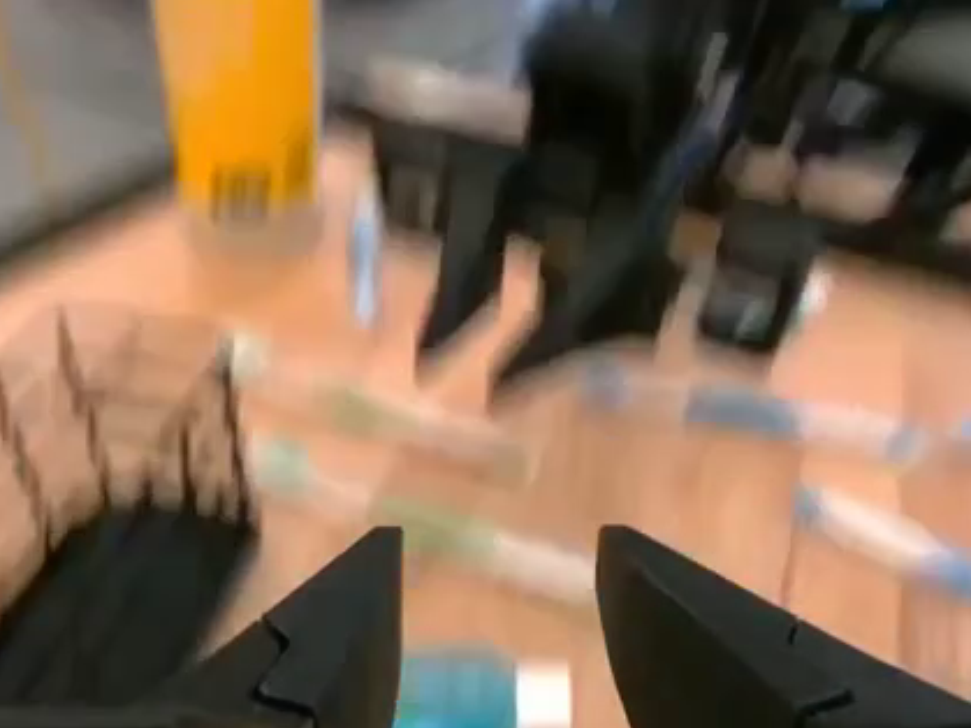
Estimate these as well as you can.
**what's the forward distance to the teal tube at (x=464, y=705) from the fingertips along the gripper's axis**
11.3 centimeters.

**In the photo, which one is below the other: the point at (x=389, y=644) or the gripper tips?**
The point at (x=389, y=644).

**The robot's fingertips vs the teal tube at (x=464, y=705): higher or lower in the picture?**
Higher.

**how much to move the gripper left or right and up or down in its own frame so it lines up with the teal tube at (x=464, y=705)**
0.3 centimeters to the right, 12.6 centimeters down.

